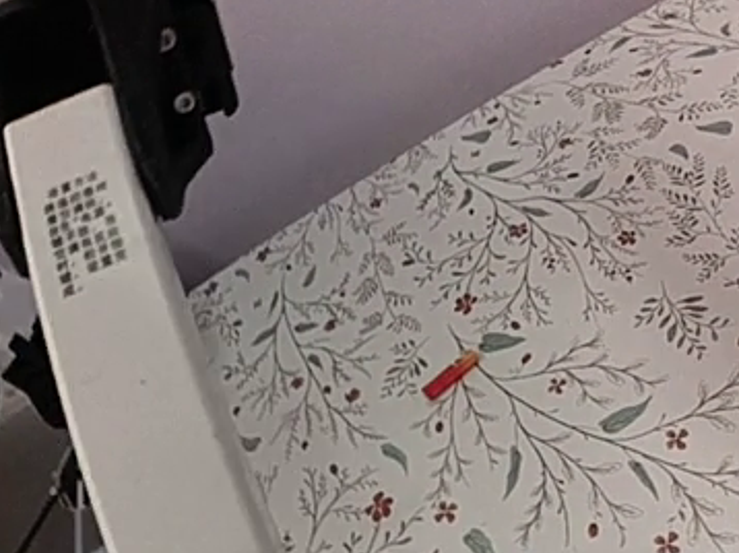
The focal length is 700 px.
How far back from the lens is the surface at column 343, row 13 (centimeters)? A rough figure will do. That's 66 cm.
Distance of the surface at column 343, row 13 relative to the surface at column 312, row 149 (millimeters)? They're about 146 mm apart.
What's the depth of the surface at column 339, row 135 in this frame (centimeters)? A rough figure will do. Somewhere near 73 cm.
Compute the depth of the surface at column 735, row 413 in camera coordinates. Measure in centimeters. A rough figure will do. 35 cm from the camera.
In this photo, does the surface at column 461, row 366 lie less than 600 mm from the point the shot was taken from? Yes.
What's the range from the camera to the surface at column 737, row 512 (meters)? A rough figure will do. Around 0.31 m.
